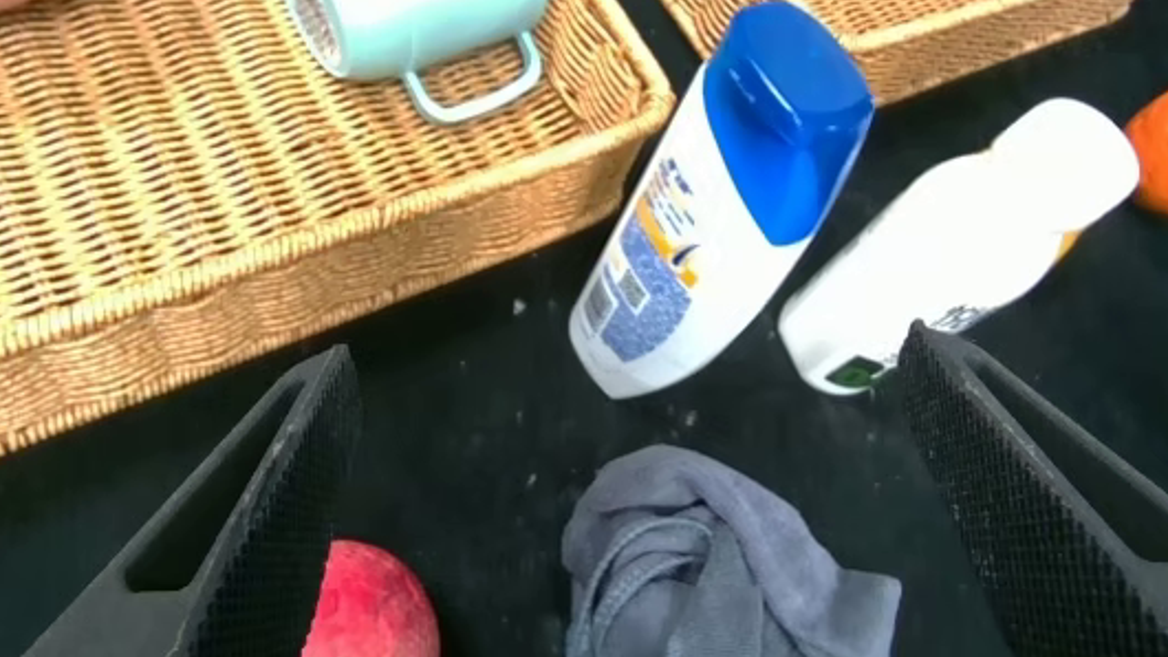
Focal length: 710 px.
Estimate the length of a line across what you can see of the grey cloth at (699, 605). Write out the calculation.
Real size ~ 11.1 cm
Opposite edges: (573, 609), (897, 599)
Size in the image = sqrt((897 - 573)**2 + (609 - 599)**2) = 324 px
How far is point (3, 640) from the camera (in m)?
0.224
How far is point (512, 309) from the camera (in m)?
0.315
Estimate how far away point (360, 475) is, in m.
0.271
